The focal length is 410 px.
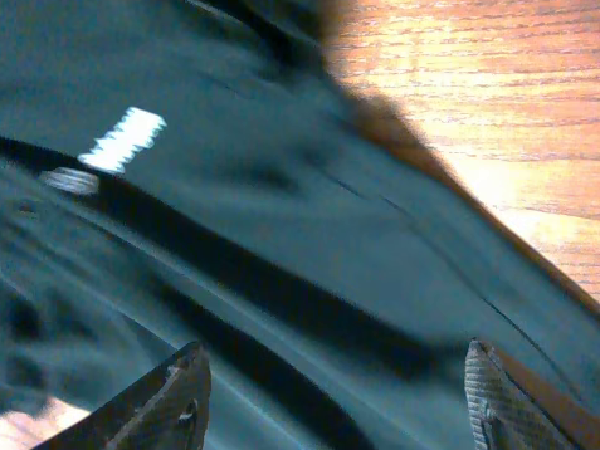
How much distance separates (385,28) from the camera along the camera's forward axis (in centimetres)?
20.0

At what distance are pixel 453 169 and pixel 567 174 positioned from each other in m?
0.054

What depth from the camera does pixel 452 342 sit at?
0.231 m

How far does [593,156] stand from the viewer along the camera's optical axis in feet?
0.590

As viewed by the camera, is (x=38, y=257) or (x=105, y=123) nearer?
(x=105, y=123)

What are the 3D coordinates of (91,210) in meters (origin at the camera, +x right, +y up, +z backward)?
(-0.147, 0.010, -0.301)

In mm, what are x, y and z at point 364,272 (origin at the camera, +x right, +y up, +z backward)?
(39, -28, -242)

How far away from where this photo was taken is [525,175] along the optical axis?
0.194 m

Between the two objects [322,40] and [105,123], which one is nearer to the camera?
[322,40]

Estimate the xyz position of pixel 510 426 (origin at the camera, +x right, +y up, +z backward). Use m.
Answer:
(0.038, -0.037, -0.071)

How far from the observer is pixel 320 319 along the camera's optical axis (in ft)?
0.864

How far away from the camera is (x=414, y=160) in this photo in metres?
0.213

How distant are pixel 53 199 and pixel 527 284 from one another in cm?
32.5

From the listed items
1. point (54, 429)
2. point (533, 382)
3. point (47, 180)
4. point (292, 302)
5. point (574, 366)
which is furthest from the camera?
point (54, 429)

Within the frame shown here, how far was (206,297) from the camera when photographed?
29.4 centimetres

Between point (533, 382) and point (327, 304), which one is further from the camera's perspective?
point (327, 304)

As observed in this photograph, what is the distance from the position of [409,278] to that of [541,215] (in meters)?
0.077

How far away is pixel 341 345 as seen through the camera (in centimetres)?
26.1

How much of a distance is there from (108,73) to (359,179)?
7.04 inches

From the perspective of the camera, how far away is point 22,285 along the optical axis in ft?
1.184

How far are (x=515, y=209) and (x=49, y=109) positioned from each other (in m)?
0.310

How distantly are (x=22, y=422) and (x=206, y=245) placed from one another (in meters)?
0.334

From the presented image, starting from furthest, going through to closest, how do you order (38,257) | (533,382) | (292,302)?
(38,257), (292,302), (533,382)
